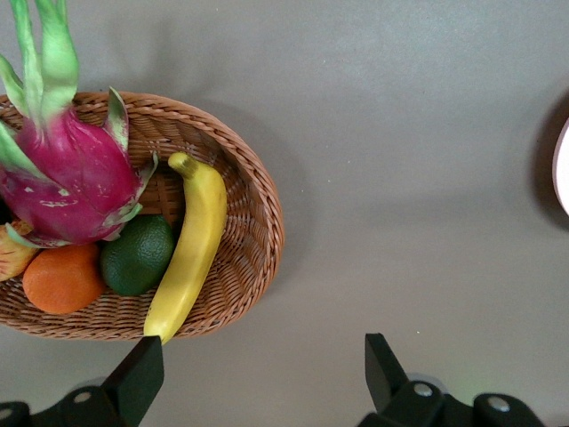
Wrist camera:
Which edge of the image, left or right, should be trimmed inward to remove the orange at column 62, row 280 while keeping the banana at column 179, row 289?
[A] left
[B] right
-> [A] left
In a horizontally flipped copy of this photo, is the orange at column 62, row 280 to the right or left of the banana at column 179, row 289?
[A] right
[B] left
-> [A] right
